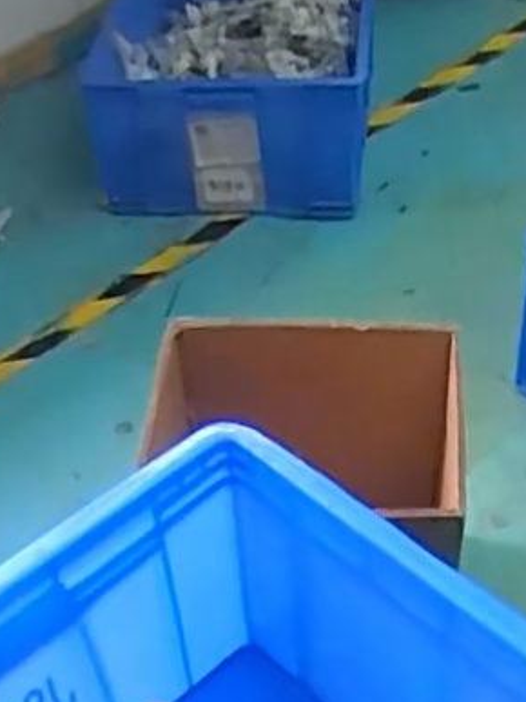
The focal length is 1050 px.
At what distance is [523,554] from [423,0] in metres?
1.42

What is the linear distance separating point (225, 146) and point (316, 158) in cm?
13.4

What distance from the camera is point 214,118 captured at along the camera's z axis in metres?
1.55

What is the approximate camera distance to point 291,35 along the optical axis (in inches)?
66.42

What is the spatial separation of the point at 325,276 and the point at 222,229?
0.613 feet

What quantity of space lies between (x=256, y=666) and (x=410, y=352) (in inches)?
13.09

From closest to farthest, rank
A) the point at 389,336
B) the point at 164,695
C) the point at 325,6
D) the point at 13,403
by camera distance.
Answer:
the point at 164,695, the point at 389,336, the point at 13,403, the point at 325,6

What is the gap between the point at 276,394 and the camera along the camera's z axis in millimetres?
1021

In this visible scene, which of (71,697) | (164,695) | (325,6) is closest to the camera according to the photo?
(71,697)

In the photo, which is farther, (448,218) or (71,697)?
(448,218)

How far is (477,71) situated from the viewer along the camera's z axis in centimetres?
194.5

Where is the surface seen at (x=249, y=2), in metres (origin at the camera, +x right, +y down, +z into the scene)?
(-0.024, -0.603, 1.863)

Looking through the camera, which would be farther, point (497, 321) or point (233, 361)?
point (497, 321)

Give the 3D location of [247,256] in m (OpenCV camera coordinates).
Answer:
(-0.023, -0.140, 1.583)

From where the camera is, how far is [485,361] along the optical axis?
135.1 cm

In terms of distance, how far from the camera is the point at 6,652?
60.9 cm

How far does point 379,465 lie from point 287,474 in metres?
0.43

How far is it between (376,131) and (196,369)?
89.5 centimetres

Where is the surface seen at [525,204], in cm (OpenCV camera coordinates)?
(39.6, -22.1, 161.3)

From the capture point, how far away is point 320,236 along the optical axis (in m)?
1.61

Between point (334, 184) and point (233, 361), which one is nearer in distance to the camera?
point (233, 361)

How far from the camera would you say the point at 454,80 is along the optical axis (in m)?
1.95

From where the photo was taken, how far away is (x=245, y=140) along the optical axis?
1558 millimetres
